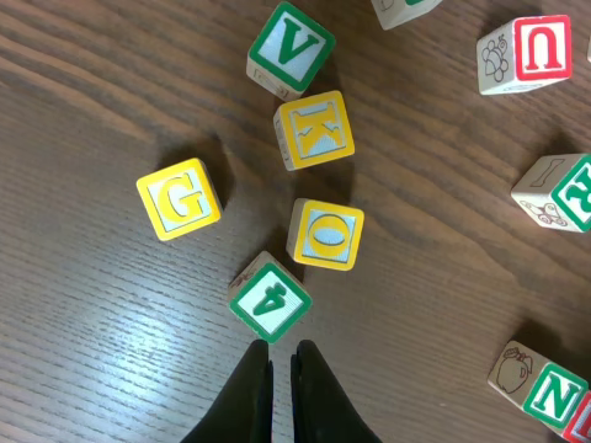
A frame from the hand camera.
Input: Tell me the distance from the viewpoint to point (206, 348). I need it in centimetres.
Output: Approximately 21.6 cm
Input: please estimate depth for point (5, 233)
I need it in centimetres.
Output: Approximately 19.4 cm
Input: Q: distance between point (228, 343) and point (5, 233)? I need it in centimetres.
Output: Approximately 12.8 cm
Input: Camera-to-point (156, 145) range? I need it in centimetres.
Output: Approximately 20.1 cm
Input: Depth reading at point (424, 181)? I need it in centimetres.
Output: Approximately 22.5 cm
